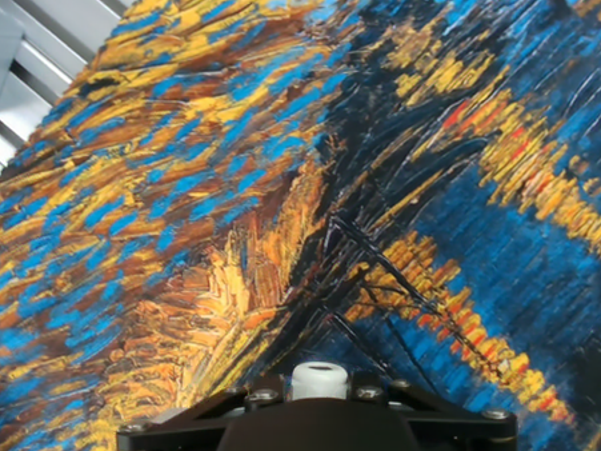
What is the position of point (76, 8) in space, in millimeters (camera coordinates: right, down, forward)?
(-162, -157, 445)

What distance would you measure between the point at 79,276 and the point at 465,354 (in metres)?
0.281

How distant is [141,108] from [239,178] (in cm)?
8.6

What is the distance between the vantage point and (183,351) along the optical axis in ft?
1.434

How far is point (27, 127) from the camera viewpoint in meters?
0.448

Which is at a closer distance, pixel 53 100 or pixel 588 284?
pixel 588 284

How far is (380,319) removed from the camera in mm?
427

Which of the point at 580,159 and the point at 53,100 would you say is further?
the point at 53,100

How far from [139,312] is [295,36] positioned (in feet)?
0.746

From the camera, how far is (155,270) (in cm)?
43.9

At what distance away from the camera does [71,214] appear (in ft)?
1.456

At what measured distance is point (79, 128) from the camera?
444mm

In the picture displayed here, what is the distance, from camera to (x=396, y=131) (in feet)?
1.402

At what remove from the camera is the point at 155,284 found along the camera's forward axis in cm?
43.9

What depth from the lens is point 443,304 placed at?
0.424 metres

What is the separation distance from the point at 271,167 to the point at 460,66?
0.498ft

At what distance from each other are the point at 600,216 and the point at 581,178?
0.030m

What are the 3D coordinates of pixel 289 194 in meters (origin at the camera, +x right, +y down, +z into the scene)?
(-0.007, -0.024, 0.432)

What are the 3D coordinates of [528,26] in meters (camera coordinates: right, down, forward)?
(0.161, -0.141, 0.421)

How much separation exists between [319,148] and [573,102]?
7.13 inches
